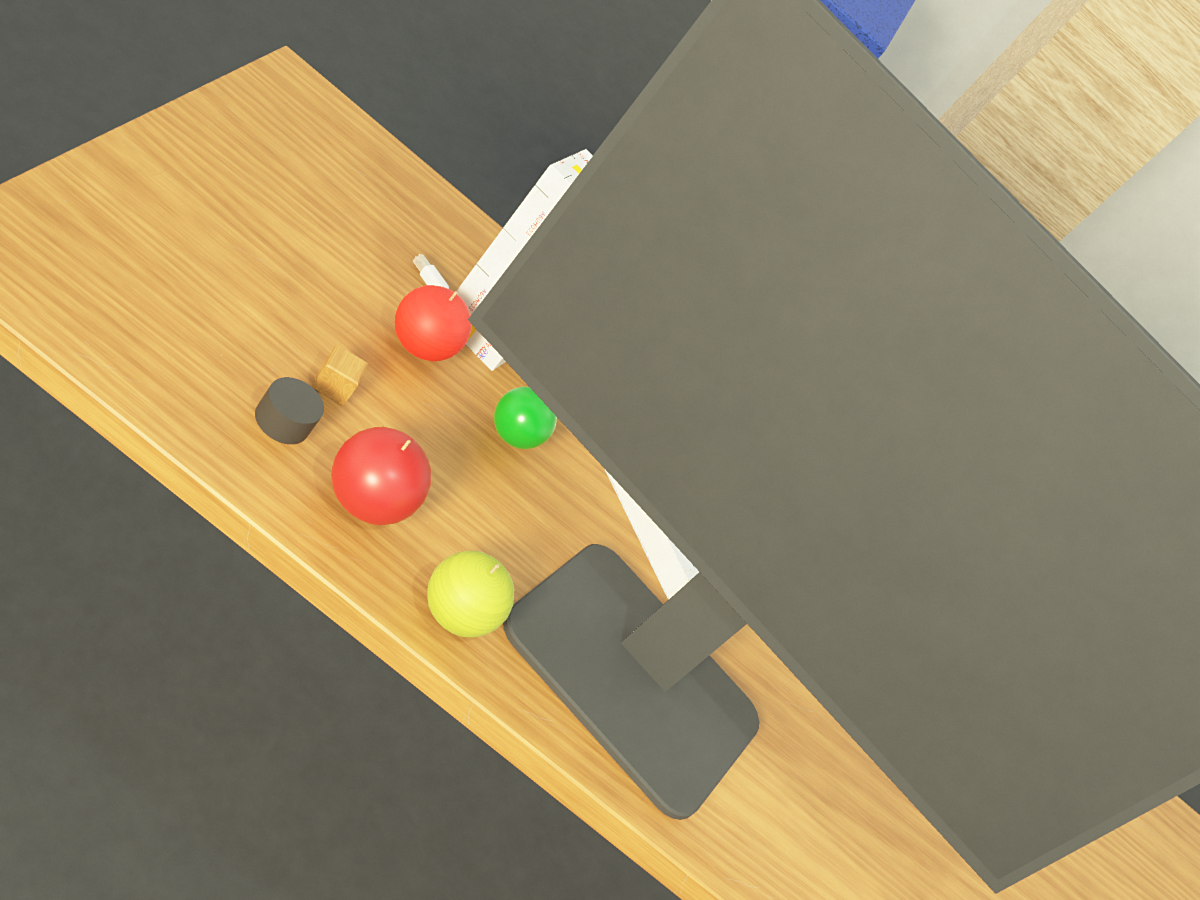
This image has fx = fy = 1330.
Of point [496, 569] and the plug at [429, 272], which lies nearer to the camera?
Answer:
point [496, 569]
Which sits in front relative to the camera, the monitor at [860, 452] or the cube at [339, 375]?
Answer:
monitor
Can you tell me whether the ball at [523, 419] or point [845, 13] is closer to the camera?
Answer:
ball at [523, 419]
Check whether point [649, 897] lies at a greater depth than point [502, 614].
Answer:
Yes
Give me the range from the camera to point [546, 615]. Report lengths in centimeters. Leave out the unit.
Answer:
109
